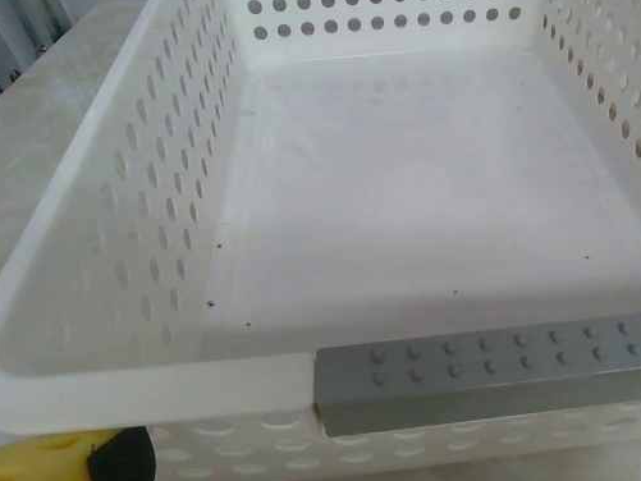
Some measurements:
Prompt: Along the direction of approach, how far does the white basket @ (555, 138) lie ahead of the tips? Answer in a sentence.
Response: The approach depth from the fingertips to the white basket @ (555, 138) is about 19.5 centimeters.

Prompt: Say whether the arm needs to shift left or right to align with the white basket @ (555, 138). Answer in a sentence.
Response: To center on the white basket @ (555, 138), the arm must translate right.

